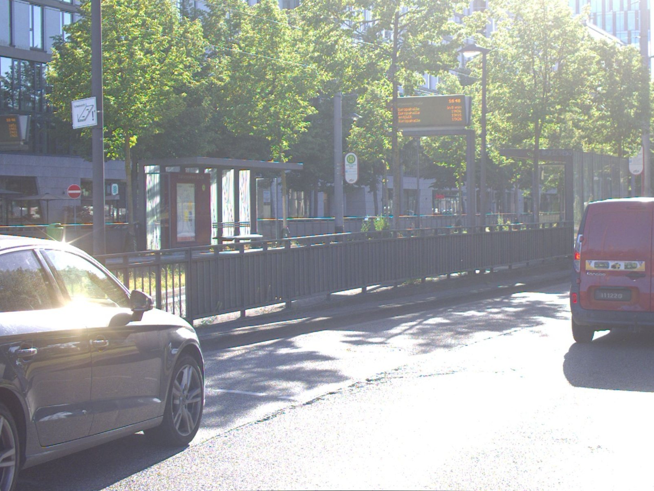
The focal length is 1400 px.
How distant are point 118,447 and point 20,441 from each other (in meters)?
1.67

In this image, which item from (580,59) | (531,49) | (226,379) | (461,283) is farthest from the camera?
(580,59)

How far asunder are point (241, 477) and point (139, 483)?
601 millimetres

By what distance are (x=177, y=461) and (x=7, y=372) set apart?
7.42 ft

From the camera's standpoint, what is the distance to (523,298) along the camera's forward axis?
84.3 feet

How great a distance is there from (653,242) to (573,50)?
18731 millimetres

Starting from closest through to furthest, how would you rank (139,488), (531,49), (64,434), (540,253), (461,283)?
(64,434) → (139,488) → (461,283) → (540,253) → (531,49)

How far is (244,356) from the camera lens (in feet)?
49.4

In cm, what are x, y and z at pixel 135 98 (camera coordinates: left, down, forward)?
(510, -388, 3726)

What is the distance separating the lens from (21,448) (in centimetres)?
703

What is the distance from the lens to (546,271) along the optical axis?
30868 millimetres

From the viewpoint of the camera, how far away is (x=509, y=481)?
8.32m

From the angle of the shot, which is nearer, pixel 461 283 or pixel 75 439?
pixel 75 439

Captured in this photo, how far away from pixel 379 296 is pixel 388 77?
5081 millimetres

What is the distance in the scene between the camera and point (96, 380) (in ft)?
25.5

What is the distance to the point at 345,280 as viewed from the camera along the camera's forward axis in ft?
68.1

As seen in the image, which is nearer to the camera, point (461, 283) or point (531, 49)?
point (461, 283)

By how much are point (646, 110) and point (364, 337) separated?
1111 inches

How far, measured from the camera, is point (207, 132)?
60.8m

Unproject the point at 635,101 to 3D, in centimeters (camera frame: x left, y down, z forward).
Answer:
(-916, -424, 4146)

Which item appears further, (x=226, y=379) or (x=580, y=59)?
(x=580, y=59)

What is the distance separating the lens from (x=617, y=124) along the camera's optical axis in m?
41.7

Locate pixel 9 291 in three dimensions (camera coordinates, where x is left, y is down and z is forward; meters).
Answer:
(1.63, 0.24, 7.21)
